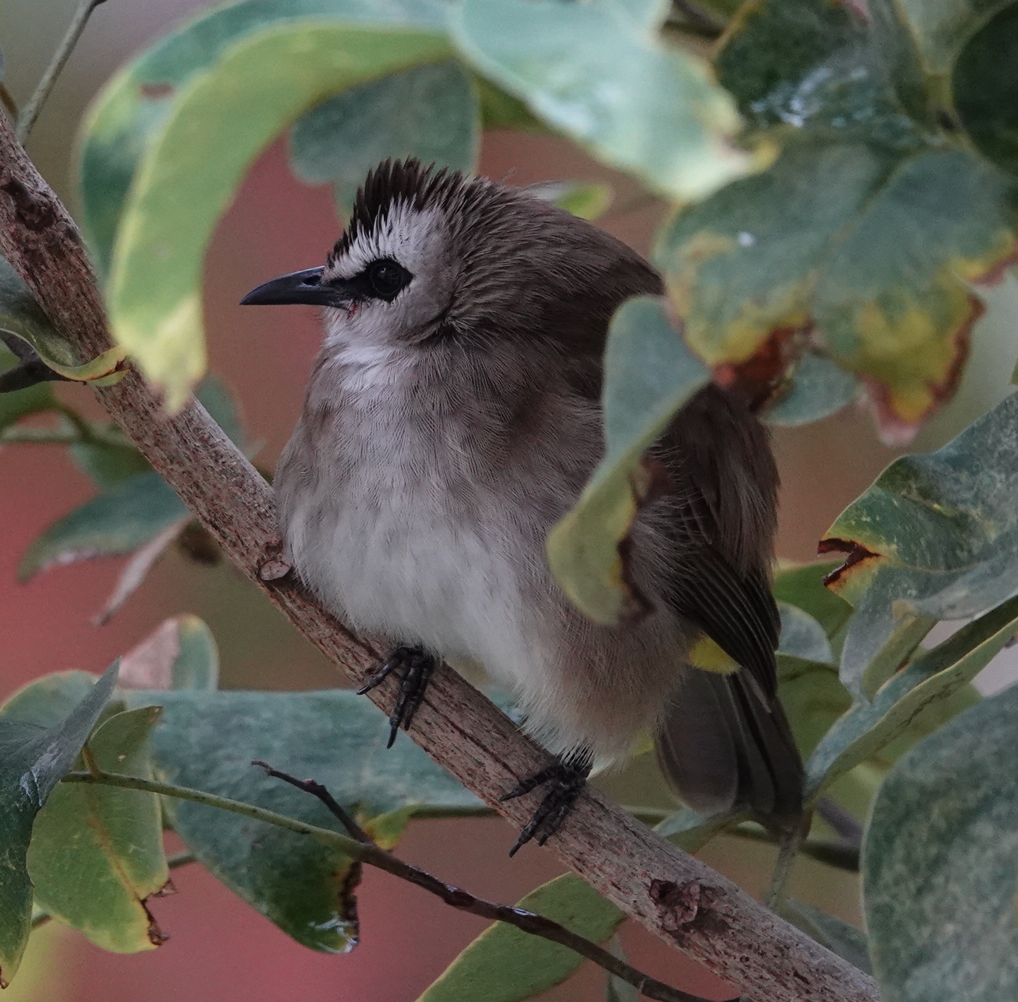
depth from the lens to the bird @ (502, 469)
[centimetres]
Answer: 37.0 centimetres
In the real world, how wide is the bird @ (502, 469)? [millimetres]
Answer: 84 millimetres
